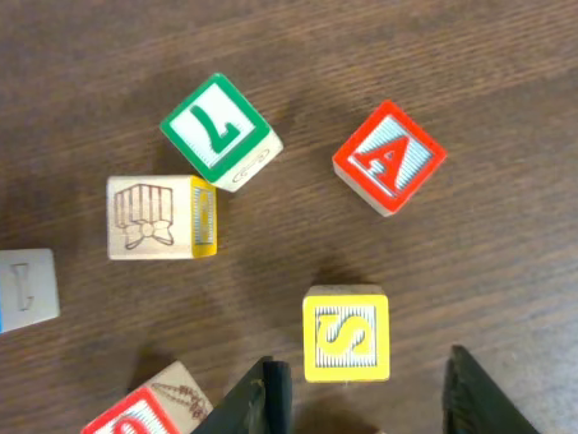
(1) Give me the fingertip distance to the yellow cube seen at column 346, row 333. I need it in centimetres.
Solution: The fingertips are 5.3 centimetres from the yellow cube seen at column 346, row 333.
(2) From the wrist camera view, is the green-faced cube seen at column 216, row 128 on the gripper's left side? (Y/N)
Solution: Y
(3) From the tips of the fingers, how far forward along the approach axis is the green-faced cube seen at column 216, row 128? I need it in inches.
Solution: 3.1 inches from the fingertips.
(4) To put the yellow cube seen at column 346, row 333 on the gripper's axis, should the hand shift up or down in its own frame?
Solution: To aim directly at the yellow cube seen at column 346, row 333, the end effector must shift, in its own frame, down.
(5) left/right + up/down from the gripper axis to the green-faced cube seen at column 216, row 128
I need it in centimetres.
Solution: To line the gripper up with the green-faced cube seen at column 216, row 128 in its own frame, it should move 4.8 centimetres left and 4.0 centimetres up.
